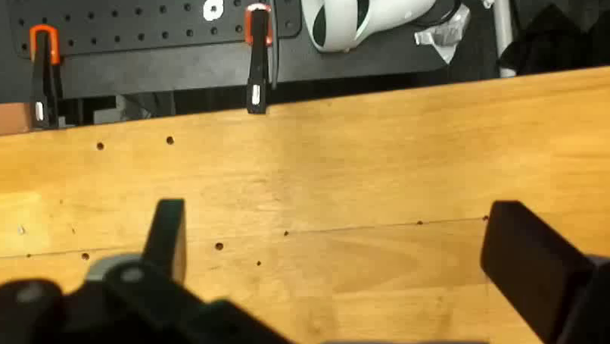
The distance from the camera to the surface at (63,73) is 592 millimeters.
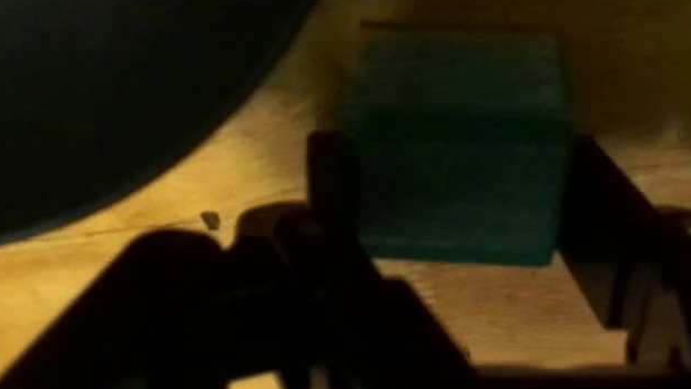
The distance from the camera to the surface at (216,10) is 111 millimeters.
